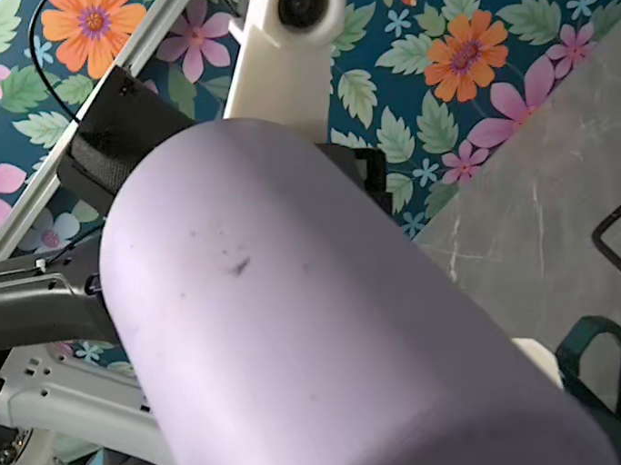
Estimate depth: the point at x=434, y=239. Use a full sentence.
From the viewpoint of this photo, the point at x=434, y=239 is 28.9 in away.
Work out how far the point at x=540, y=244 is from the camera's viewpoint. Use a full sentence.
Relative to the camera, the point at x=540, y=244 sits at a depth of 23.7 in.
Identify whichever of the point at x=229, y=232 and the point at x=372, y=451 lies farther from the camera. Use a full sentence.
Between the point at x=229, y=232 and the point at x=372, y=451, the more distant from the lens is the point at x=229, y=232.
the point at x=44, y=237 or the point at x=459, y=370 nearer to camera
Use a full sentence.
Of the two, the point at x=44, y=237 and the point at x=459, y=370, the one nearest the camera is the point at x=459, y=370.
Is the camera more than 50 in away from the point at x=15, y=19?
No.
how far between the point at x=372, y=451 and the point at x=459, y=370
Use a full sentence.
Going straight from the point at x=372, y=451 to the point at x=459, y=370 covers 0.7 in.
Tell me how far it is between the point at x=44, y=237 and the point at x=15, y=19. Use a full sentence.
The distance of the point at x=44, y=237 from the point at x=15, y=19 is about 10.2 in.
